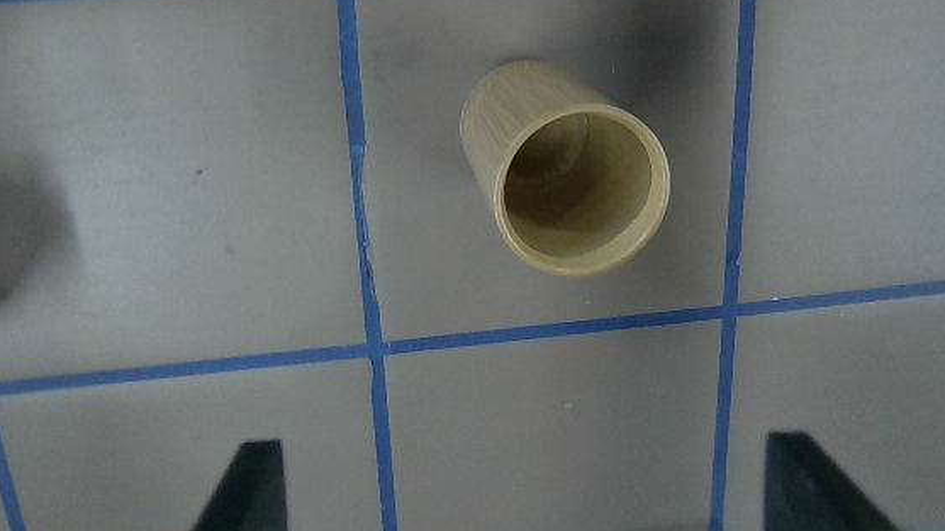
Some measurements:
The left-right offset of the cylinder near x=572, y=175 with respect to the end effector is 5.3 cm right.
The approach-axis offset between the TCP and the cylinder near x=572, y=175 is 31.0 cm.
